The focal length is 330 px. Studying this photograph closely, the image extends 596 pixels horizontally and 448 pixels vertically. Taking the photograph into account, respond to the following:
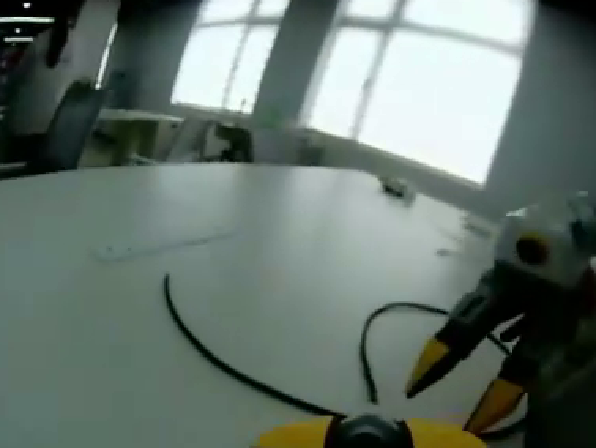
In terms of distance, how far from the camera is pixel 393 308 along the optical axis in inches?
19.50

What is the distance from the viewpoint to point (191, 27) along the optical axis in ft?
12.275

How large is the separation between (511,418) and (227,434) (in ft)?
1.018

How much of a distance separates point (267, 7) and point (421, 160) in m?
2.368

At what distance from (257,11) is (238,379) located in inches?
149.56

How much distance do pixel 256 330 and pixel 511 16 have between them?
2.782 metres

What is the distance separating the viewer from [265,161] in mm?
1626

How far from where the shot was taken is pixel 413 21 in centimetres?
229.3

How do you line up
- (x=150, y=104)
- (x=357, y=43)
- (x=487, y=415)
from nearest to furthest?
(x=487, y=415) < (x=357, y=43) < (x=150, y=104)

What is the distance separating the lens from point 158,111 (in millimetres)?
4237

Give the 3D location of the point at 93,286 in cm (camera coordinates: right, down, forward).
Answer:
(-27.3, 6.9, 37.5)

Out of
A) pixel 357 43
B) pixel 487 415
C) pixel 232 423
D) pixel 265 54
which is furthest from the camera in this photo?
pixel 265 54

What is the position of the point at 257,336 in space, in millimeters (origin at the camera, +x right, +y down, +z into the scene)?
(-49, 126, 365)

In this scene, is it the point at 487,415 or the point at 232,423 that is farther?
the point at 232,423

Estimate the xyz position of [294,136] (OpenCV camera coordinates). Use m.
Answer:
(-0.033, -0.480, 1.800)

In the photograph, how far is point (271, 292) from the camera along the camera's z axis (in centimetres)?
46.9

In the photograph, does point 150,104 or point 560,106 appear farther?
point 150,104

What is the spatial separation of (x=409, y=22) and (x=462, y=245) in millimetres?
2213

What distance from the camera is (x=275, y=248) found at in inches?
24.76

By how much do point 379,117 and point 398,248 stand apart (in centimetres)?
206.5

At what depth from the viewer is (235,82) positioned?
11.110 feet

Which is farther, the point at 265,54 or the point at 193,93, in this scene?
the point at 193,93

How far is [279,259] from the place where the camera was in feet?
1.922
